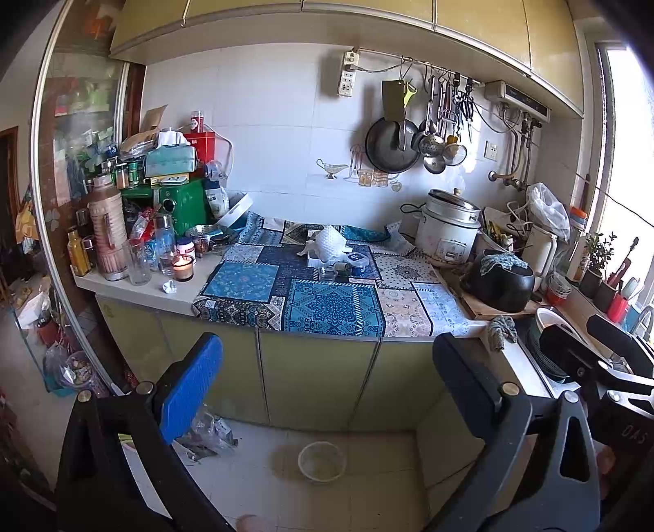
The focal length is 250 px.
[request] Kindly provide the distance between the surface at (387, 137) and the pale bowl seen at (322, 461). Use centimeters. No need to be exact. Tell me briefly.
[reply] Approximately 126 cm.
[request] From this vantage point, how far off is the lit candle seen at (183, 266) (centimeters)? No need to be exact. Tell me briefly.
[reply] Roughly 62 cm from the viewpoint.
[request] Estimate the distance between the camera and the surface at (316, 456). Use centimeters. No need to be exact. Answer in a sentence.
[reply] I'd estimate 80 cm.
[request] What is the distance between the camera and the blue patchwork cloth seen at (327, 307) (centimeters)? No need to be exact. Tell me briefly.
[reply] Roughly 62 cm.
